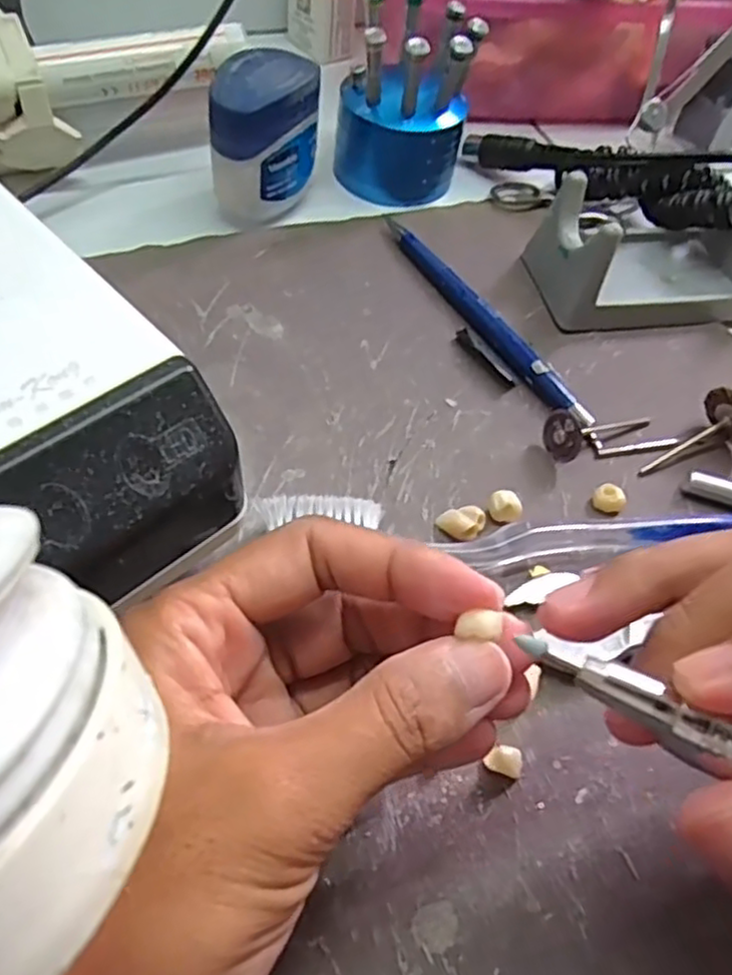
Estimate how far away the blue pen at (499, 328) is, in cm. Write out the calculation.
Edge pixels: (387, 223), (590, 425)
Physical size parallel to the image plane ≈ 11.7 cm
Apparent size = √((590 − 387)² + (425 − 223)²) = 286 px
Focal length ≈ 710 px
Distance from the camera = focal length × physical size ÷ apparent size = 710 × 11.7 ÷ 286 = 29.0 cm
